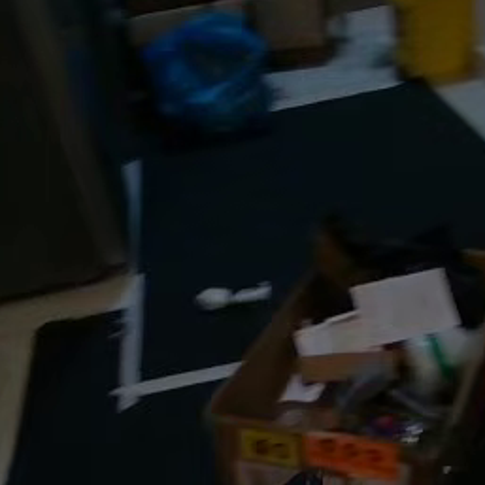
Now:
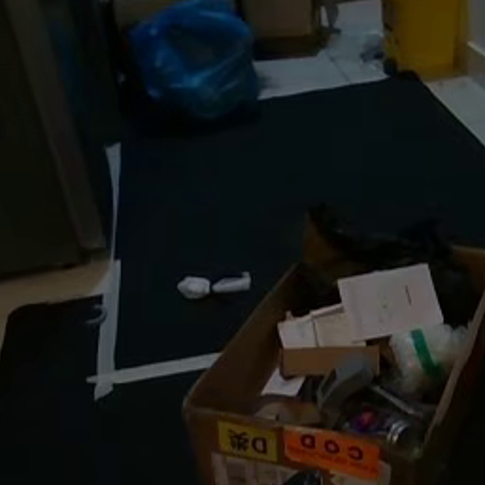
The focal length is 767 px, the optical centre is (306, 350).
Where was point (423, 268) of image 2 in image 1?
[437, 273]
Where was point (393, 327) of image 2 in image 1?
[408, 331]
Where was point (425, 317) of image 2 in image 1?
[439, 321]
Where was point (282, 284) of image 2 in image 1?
[300, 292]
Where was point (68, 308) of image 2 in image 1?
[93, 323]
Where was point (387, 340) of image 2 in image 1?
[403, 344]
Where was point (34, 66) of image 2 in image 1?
[53, 90]
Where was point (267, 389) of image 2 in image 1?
[286, 396]
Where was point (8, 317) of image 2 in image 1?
[35, 334]
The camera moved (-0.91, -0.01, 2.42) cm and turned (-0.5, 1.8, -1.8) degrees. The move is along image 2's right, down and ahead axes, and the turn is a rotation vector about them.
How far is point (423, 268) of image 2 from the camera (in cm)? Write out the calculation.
Same point in image 1: (437, 273)
Lens distortion: small
With the camera's turn undone = (437, 273) rotated by (0.5, -1.8, 1.8) degrees = (415, 270)
Disparity in x = 415 − 423 = -8 px, too small to triangulate
Estimated depth ≈ 110.8 cm
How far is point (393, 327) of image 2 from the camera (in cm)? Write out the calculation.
Same point in image 1: (408, 331)
Lens distortion: small
With the camera's turn undone = (408, 331) rotated by (0.5, -1.8, 1.8) degrees = (384, 327)
Disparity in x = 384 − 393 = -9 px, too small to triangulate
Estimated depth ≈ 107.8 cm
